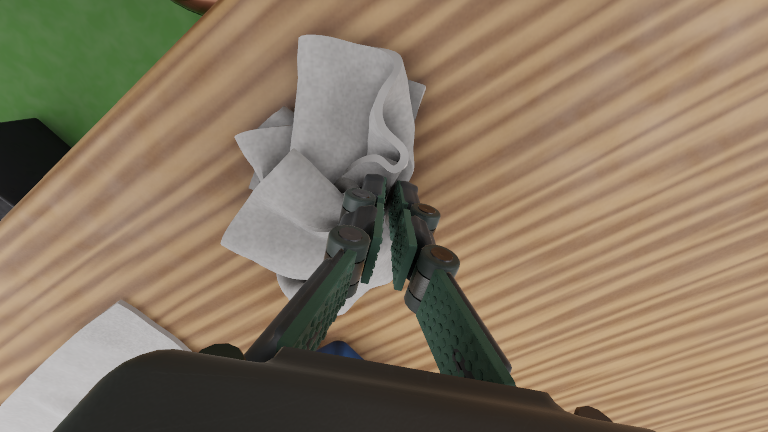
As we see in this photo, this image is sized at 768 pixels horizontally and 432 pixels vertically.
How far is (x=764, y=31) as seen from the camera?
6.57 inches

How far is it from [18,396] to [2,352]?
6.1 cm

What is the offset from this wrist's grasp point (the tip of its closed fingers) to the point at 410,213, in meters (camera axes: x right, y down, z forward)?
(0.011, 0.003, -0.027)

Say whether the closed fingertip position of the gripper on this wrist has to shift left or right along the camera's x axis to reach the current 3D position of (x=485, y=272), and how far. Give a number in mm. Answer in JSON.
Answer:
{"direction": "right", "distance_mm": 81}

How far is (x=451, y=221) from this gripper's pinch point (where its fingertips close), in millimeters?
70

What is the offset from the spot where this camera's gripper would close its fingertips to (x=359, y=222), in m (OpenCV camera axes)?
(-0.012, 0.007, -0.045)

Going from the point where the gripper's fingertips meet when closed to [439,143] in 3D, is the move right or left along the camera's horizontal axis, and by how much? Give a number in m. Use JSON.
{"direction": "right", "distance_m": 0.035}

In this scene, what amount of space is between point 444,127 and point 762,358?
15.47 inches

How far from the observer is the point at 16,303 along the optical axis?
0.257 m

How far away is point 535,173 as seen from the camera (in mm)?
204

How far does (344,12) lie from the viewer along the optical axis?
163 mm

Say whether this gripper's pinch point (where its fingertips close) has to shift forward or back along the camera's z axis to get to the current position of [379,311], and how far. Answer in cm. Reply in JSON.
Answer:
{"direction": "forward", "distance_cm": 9.0}

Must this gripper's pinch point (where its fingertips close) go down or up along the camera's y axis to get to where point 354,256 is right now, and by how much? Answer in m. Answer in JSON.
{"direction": "down", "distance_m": 0.018}

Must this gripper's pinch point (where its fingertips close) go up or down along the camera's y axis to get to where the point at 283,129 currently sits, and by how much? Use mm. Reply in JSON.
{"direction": "up", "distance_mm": 46}

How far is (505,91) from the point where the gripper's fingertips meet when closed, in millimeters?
103

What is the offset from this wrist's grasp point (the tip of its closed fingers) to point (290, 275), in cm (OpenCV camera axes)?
(-5.9, 4.1, 1.1)

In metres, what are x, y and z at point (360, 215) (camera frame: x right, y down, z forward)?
(-0.010, 0.000, 0.131)

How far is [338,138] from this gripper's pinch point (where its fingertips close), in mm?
50

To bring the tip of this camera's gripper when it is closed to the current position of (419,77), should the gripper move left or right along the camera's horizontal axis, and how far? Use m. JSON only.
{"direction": "right", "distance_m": 0.019}

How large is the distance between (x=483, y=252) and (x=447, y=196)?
0.190ft
